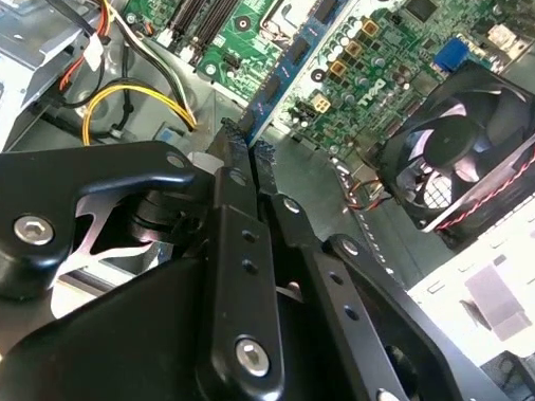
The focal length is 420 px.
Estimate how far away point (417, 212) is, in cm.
25.7
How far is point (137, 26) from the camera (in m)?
0.32
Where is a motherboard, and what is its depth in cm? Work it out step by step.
Pixel: (418, 2)
Edge pixels: (160, 43), (529, 43)
Apparent size = 529 - 160 = 369 px
Real size ≈ 26.3 cm
Distance from the camera = focal length × real size / apparent size = 420 × 26.3 / 369 = 29.9 cm
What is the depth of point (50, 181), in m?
0.09
